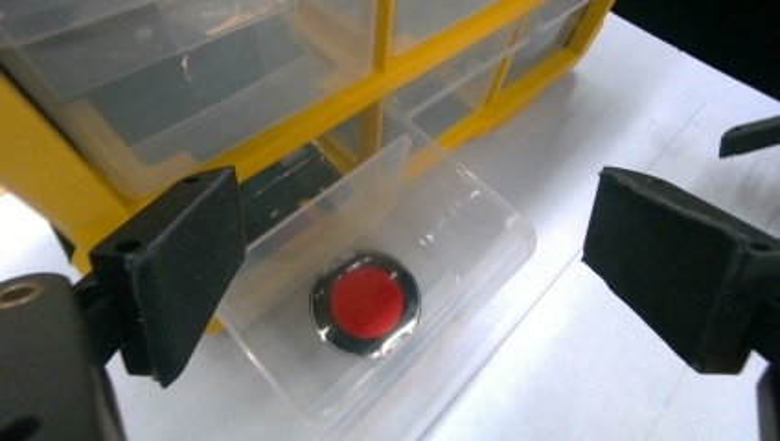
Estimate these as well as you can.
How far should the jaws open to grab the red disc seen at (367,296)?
About 38 mm.

